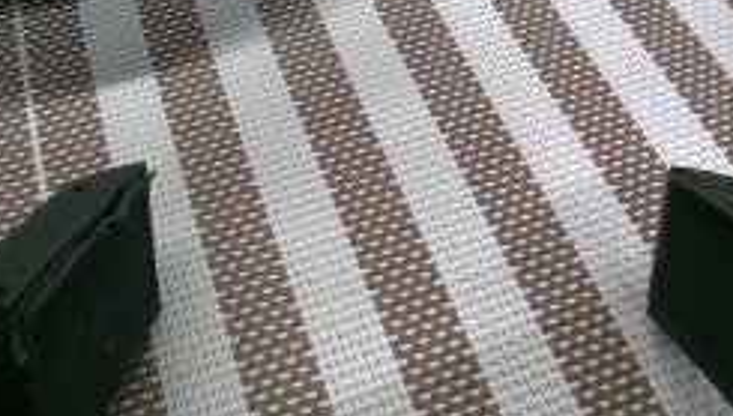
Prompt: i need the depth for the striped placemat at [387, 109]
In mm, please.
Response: 119 millimetres

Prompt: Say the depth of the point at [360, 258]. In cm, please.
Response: 10.6 centimetres

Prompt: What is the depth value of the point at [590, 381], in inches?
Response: 3.9 inches

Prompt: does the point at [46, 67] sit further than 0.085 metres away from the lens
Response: yes

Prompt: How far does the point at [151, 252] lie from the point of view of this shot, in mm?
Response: 88 millimetres

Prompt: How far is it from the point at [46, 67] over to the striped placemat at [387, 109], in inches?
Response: 2.6 inches

